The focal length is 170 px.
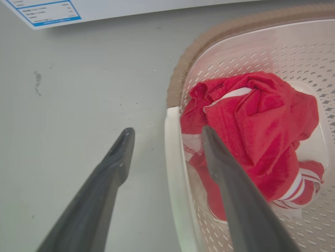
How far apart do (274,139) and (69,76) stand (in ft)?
1.035

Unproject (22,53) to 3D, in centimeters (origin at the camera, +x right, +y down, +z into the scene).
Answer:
(-25.2, -12.7, 29.2)

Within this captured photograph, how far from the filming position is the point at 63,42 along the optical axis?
29.2 centimetres

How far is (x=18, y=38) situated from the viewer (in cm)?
29.5

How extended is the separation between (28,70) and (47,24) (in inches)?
3.71

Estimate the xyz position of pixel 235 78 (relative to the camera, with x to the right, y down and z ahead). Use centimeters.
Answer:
(8.8, -6.3, 21.7)

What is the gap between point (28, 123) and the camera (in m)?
0.278

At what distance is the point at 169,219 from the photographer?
0.255 m

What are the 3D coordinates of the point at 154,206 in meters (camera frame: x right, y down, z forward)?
(-0.020, 0.119, 0.258)

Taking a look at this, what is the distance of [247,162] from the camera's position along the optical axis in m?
0.181

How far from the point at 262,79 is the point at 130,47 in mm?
213

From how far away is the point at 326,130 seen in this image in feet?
0.878

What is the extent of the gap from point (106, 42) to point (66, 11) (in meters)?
0.072

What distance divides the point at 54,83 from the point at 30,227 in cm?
22.3

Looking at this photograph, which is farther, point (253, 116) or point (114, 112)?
point (114, 112)

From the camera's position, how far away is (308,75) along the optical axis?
0.785ft

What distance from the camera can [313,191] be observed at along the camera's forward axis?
0.676 feet

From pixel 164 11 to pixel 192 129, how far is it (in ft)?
0.715

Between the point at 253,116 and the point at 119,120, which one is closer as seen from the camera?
the point at 253,116

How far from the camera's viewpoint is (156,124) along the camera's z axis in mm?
273

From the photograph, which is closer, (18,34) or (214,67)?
(214,67)
